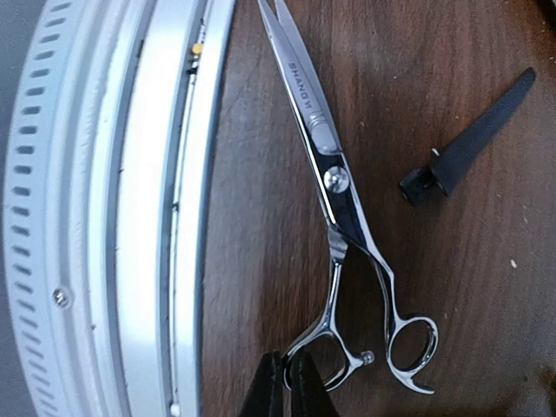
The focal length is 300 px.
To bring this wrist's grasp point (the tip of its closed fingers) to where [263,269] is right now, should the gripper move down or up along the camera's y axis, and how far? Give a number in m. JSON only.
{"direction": "up", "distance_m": 0.028}

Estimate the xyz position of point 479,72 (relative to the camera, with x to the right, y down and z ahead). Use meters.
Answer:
(0.100, -0.068, 0.116)

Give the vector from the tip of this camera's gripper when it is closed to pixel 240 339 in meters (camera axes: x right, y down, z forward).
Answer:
(-0.021, 0.005, 0.031)

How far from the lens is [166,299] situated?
12.2 cm

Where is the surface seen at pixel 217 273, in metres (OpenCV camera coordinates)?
(-0.028, 0.028, 0.122)

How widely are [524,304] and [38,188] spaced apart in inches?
10.69

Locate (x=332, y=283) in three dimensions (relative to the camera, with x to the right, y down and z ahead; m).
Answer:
(0.020, 0.031, 0.117)

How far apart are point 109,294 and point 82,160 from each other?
0.216ft

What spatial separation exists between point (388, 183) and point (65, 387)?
217 millimetres

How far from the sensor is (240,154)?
0.392ft

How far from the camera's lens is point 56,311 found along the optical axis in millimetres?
120

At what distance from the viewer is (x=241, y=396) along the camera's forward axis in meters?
0.124

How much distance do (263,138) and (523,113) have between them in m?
0.140

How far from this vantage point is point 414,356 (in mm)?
123

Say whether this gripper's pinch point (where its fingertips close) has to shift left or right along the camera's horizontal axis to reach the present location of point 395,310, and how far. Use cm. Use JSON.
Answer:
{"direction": "right", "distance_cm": 4.9}

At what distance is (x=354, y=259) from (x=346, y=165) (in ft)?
0.130

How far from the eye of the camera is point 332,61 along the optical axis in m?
0.117

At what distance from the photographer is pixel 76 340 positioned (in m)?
0.122

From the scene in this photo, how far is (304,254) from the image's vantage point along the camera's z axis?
0.397 feet

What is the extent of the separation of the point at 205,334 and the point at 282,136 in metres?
0.094

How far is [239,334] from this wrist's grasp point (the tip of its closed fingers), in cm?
3.7

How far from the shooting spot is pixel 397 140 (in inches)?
4.68
